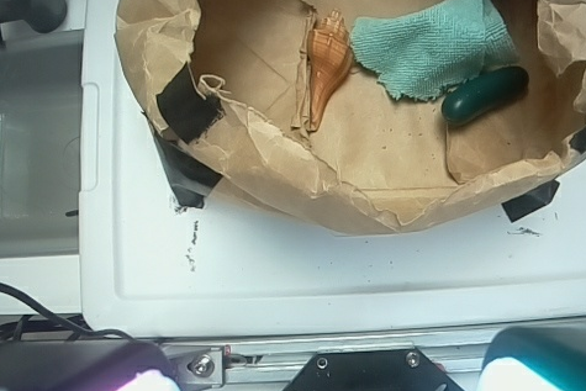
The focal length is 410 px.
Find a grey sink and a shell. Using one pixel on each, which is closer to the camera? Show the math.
Grey sink: at (3, 157), depth ≈ 38.5 cm
Shell: at (327, 61), depth ≈ 27.9 cm
Depths: 27.9 < 38.5
Closer to the camera: shell
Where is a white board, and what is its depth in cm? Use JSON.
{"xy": [371, 267], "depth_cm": 28.7}
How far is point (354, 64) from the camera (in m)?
0.299
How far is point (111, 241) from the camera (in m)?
0.296
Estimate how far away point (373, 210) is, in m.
0.170
